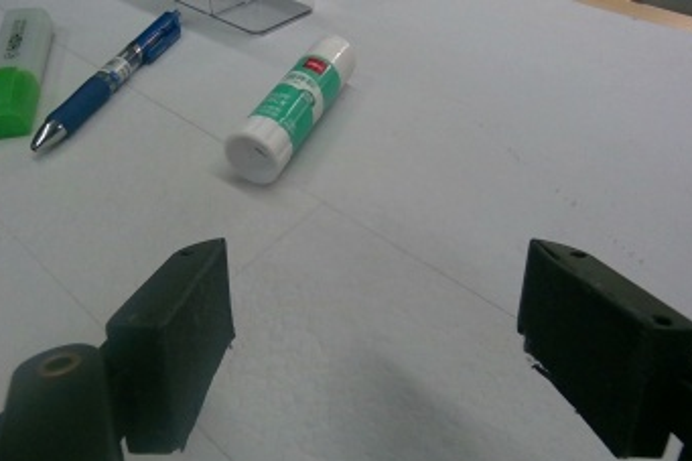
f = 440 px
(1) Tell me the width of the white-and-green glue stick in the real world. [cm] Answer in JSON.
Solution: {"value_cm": 2.5}
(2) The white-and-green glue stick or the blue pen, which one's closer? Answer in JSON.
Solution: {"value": "white-and-green glue stick"}
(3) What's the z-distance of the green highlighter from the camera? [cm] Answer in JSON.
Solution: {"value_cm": 21.7}
